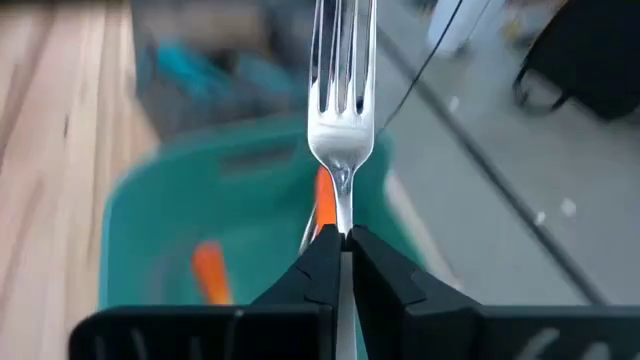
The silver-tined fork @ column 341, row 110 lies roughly 4 centimetres from the fingertips.
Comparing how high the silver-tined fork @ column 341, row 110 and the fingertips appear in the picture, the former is higher.
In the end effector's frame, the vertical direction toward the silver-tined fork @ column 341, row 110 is up.
